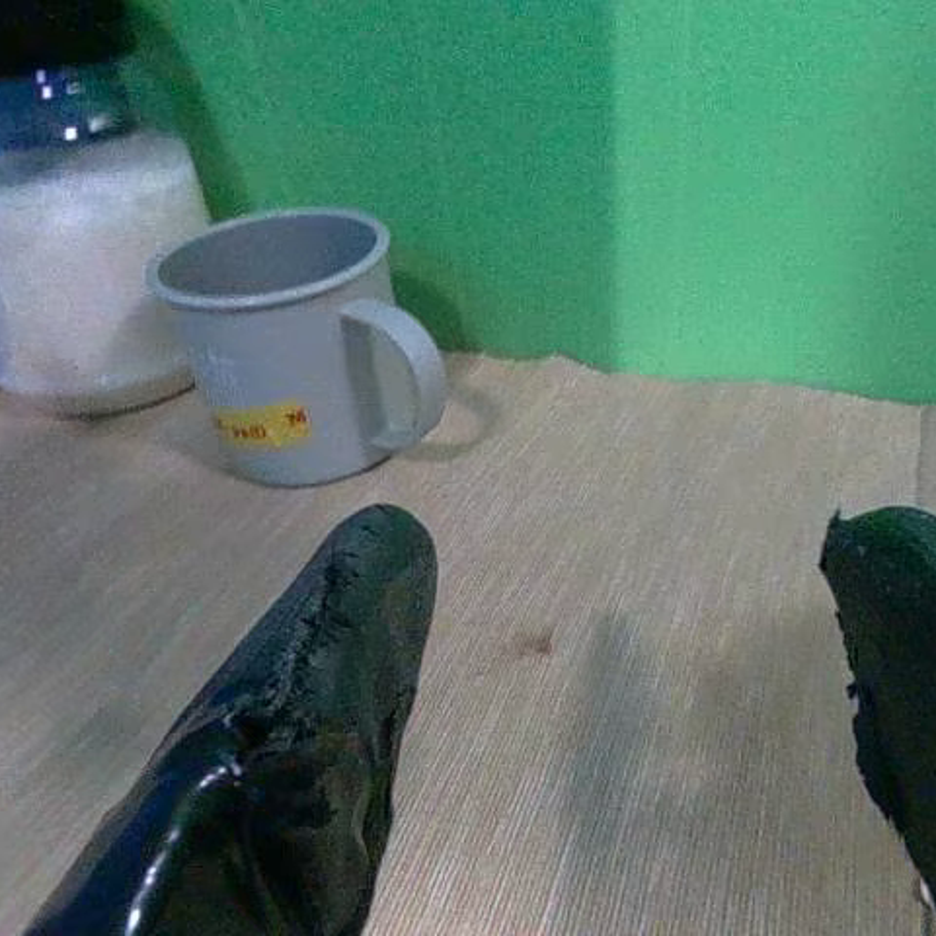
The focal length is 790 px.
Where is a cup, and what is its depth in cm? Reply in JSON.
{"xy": [318, 379], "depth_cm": 26.1}
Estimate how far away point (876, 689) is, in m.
0.087
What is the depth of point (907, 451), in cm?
29.3
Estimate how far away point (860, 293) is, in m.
0.286
